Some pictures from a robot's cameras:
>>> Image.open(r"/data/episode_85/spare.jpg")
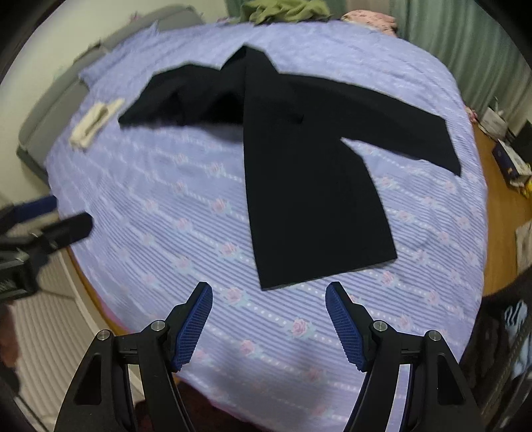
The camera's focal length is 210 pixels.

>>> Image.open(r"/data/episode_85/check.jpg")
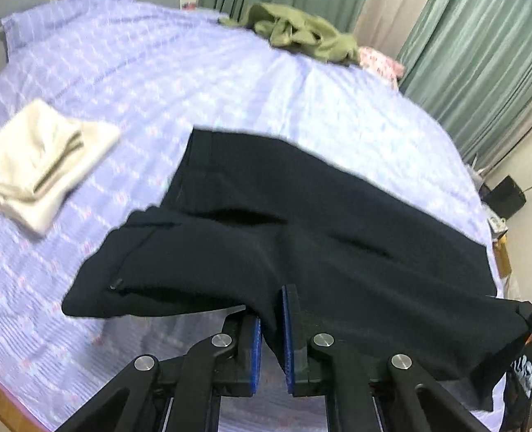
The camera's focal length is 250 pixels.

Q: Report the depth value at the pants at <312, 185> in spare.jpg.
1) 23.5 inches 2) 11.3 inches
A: 2
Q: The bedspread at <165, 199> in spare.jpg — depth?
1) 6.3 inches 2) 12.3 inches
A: 2
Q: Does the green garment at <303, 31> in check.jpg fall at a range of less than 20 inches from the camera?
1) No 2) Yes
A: 1
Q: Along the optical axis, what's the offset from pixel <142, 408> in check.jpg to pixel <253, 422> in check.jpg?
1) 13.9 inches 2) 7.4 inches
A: 2
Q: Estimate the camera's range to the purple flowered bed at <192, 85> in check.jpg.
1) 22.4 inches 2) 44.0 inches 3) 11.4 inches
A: 1
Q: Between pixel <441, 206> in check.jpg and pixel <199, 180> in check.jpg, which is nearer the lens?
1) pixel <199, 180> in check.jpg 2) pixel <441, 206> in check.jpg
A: 1
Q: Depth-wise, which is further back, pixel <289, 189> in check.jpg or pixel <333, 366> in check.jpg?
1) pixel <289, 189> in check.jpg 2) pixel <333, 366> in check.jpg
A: 1
